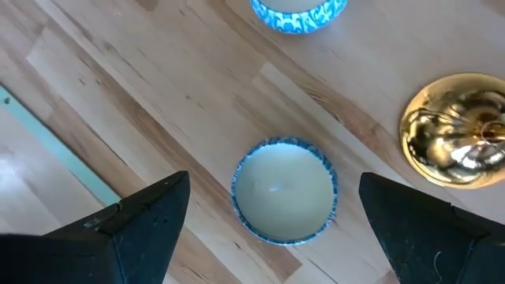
Where do I need to move, side to side and up and down, to be pointing at the gold holder at (453, 119) (centimetres)?
right by 9.9, up by 2.1
From the tips of the fingers, how far is it to the patterned cup at (285, 188) (centimetres)?
3.6
Quick check: fingertips to the gold holder at (453, 119), along the approach axis, how far (centimetres)?
4.0
